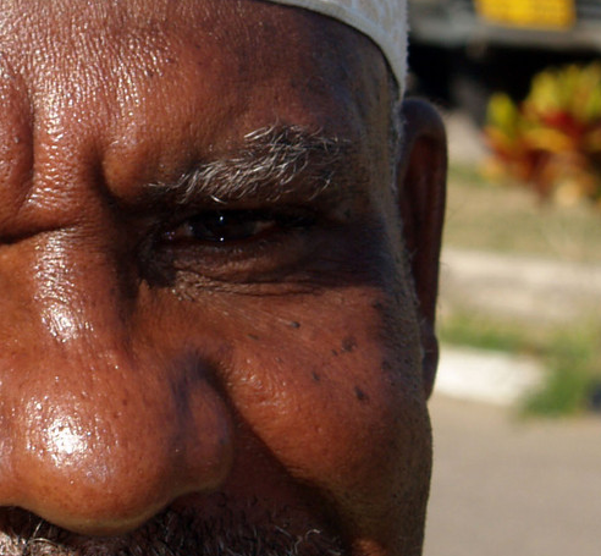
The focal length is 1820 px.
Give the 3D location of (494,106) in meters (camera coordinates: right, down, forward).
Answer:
(0.77, -0.68, 7.43)

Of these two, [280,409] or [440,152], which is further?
[440,152]

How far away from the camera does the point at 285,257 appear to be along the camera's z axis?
166 centimetres

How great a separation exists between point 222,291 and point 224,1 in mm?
250

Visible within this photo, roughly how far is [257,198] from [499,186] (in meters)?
8.99

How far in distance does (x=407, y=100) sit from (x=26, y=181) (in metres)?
0.59

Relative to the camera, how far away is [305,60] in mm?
1627

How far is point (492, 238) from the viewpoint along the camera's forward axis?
9.29m

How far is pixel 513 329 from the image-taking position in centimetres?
780

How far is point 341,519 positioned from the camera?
159cm

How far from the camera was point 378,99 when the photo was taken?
69.0 inches

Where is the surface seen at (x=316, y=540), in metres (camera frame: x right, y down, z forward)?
(0.01, 0.23, 1.57)

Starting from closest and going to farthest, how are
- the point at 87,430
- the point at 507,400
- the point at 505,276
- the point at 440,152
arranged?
the point at 87,430 < the point at 440,152 < the point at 507,400 < the point at 505,276

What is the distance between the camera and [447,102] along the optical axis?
41.3ft

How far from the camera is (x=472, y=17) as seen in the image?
37.8 feet

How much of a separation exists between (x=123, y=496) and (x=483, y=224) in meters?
8.38

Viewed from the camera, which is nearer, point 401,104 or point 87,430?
point 87,430

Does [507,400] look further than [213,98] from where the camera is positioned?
Yes

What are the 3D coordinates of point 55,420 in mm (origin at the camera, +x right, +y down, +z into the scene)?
(-191, 111, 1410)

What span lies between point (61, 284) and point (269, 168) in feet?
0.70

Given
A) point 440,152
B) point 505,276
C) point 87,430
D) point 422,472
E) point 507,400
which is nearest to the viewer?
point 87,430

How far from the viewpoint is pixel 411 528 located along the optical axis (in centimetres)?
167

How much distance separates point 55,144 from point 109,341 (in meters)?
0.17
